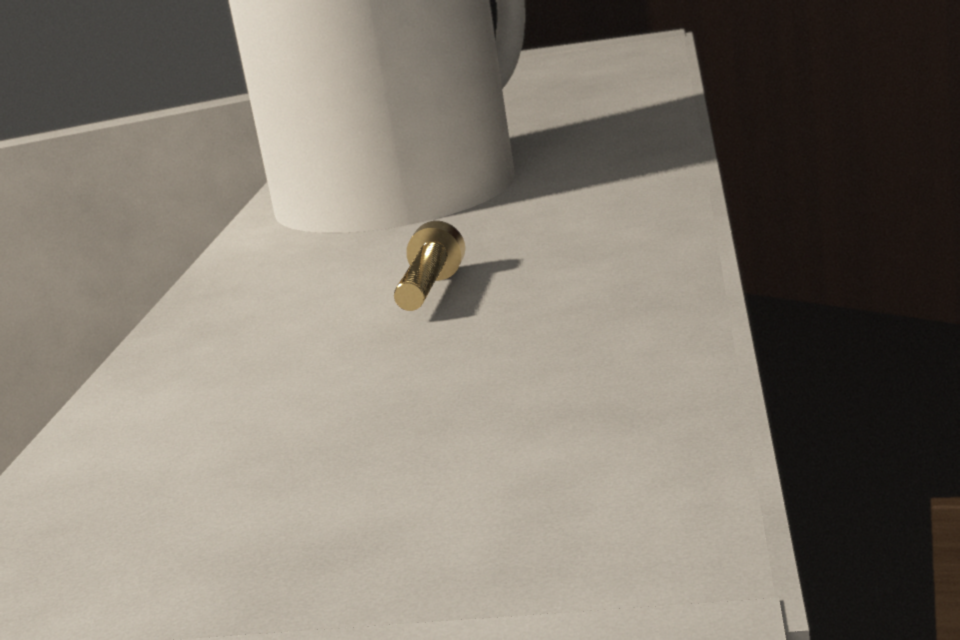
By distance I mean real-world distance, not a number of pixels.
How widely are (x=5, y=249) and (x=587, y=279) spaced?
1.357 ft

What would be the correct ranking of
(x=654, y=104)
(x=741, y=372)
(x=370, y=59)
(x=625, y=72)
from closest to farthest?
(x=741, y=372), (x=370, y=59), (x=654, y=104), (x=625, y=72)

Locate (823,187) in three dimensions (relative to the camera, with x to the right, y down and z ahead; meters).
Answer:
(1.011, -0.390, 4.067)

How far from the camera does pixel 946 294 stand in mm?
3918

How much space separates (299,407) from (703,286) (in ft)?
0.34

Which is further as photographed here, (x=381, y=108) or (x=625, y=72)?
(x=625, y=72)

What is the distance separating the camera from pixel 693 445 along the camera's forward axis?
0.862 feet

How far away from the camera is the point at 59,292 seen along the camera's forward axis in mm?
691

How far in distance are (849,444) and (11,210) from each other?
9.613ft

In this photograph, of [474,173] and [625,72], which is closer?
[474,173]

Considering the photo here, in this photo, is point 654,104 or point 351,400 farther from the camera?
point 654,104

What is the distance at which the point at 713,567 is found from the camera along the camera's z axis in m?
0.22

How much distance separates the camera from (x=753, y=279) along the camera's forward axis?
4363mm

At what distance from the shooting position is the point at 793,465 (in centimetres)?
330.0

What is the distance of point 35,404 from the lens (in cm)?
70.7

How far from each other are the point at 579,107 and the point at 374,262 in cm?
17.8

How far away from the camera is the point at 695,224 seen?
38.8cm

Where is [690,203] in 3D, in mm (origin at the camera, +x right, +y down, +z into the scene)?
(62, -34, 407)

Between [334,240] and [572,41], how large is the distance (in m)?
4.20

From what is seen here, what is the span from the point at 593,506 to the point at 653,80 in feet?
1.18

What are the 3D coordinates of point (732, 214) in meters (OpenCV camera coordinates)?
(0.791, -0.331, 4.327)

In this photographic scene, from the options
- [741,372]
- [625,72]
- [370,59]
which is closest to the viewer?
[741,372]

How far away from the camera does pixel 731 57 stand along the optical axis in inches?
162.26
